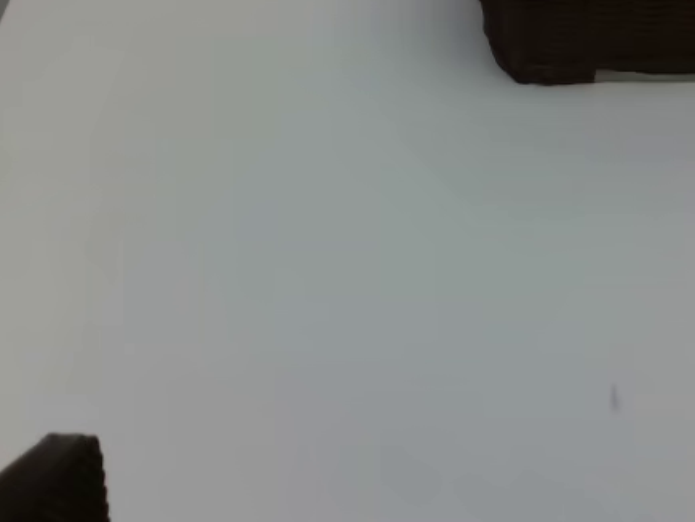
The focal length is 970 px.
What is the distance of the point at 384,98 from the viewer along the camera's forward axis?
21.54 inches

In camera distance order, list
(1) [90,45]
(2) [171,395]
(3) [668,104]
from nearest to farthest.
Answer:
(2) [171,395]
(3) [668,104]
(1) [90,45]

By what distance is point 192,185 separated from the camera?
51.5 centimetres

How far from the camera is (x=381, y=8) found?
596 millimetres

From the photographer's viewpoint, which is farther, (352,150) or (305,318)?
(352,150)

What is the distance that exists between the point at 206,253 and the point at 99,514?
37.0 centimetres

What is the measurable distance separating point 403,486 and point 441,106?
22.7 centimetres

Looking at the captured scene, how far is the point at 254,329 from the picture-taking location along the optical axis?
458 mm

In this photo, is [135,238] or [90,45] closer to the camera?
[135,238]

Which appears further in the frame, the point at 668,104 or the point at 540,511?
the point at 668,104

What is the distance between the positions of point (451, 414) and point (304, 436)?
64 mm

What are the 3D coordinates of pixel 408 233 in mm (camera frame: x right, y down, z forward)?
(31, -14, 487)

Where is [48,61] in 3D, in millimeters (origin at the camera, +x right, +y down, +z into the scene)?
(-177, -119, 583)

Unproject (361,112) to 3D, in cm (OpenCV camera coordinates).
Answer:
(0.8, -8.4, 54.1)

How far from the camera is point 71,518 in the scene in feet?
0.36

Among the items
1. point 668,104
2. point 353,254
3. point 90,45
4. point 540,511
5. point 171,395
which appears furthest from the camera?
point 90,45

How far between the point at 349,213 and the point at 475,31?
6.24 inches

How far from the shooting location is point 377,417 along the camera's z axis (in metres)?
0.43

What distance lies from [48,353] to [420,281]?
176mm

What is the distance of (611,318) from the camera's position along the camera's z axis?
0.45 metres

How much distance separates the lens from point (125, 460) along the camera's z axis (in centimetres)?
42.2

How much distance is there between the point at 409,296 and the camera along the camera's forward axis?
46.3 cm

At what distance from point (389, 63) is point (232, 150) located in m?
0.11
